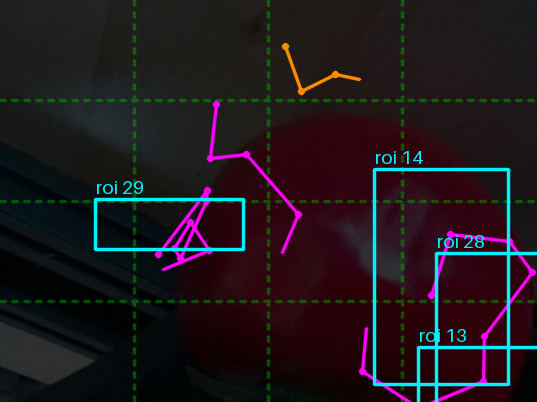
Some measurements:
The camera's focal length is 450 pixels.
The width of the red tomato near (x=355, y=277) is 0.06 metres.
